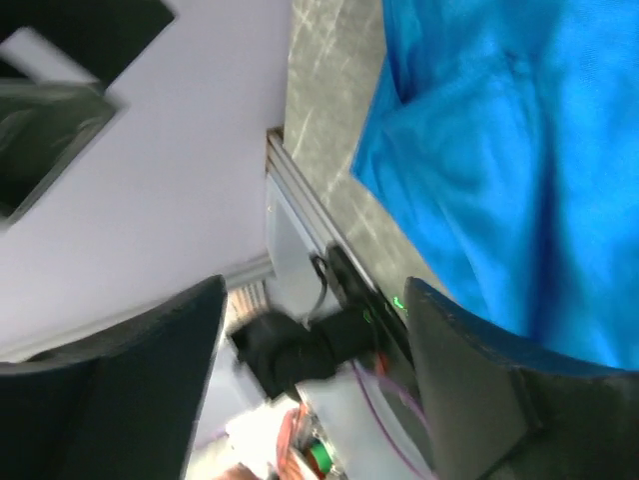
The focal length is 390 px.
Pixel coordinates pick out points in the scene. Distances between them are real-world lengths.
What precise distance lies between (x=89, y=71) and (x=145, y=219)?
351 millimetres

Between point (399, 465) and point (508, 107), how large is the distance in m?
0.46

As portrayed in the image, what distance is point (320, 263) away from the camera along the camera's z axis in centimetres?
51.1

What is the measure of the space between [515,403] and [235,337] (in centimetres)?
36.0

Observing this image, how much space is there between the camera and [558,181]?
20.0 cm

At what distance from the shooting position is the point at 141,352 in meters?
0.08

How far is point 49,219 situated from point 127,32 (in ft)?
1.19

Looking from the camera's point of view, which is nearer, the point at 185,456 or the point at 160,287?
the point at 185,456

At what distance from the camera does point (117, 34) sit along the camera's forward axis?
22.4 centimetres

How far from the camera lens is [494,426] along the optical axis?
2.70 inches

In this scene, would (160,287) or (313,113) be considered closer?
(313,113)

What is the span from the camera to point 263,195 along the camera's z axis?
651 mm

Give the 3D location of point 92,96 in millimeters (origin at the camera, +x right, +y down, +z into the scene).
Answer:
(-94, -57, 156)

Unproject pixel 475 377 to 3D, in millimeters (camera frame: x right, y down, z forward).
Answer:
(29, 27, 77)

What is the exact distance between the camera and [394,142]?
0.982ft

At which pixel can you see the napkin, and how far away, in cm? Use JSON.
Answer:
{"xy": [499, 150], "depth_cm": 22.6}

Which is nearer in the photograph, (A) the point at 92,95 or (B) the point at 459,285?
(A) the point at 92,95

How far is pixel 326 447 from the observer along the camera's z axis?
32.55 inches
